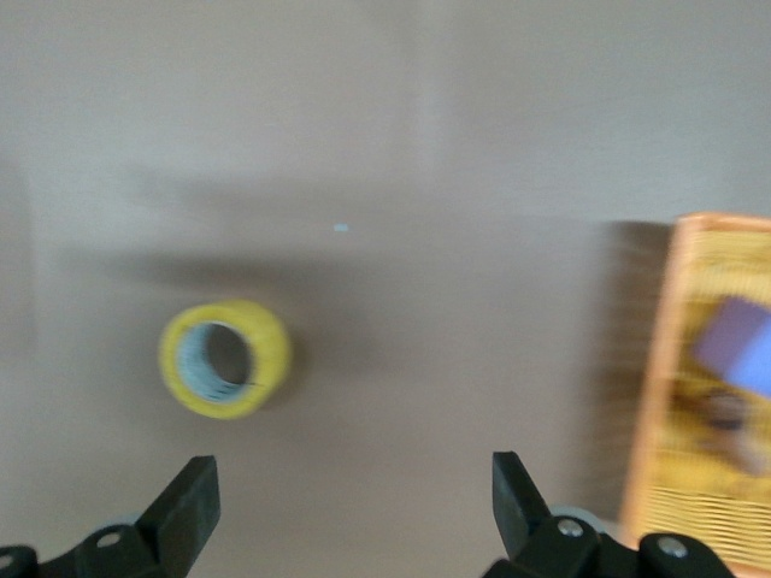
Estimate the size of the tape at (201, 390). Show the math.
Real size ≈ 12.5 cm
Edge pixels: (163, 373), (290, 346)
Apparent size = sqrt((290 - 163)^2 + (373 - 346)^2) = 130 px
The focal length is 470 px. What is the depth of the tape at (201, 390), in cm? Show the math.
Distance from the camera = focal length * real size / apparent size = 470 * 12.5 / 130 = 45.2 cm
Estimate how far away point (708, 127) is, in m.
0.39
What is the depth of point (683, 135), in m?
0.40
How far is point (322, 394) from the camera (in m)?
0.48
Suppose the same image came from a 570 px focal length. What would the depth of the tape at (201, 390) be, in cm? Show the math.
Distance from the camera = focal length * real size / apparent size = 570 * 12.5 / 130 = 54.8 cm
